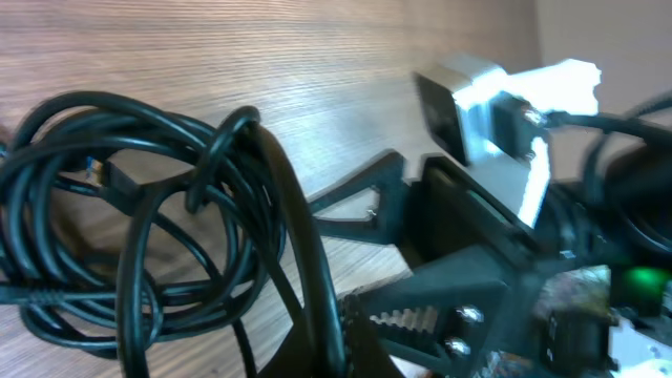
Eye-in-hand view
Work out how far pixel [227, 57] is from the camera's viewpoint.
9.1 in.
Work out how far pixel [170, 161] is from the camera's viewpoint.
8.0 in.
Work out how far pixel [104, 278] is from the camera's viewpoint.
6.1 in.
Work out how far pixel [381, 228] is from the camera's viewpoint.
8.7 in.
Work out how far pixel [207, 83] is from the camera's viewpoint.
8.7 in.
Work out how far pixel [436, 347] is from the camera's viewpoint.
5.9 in.
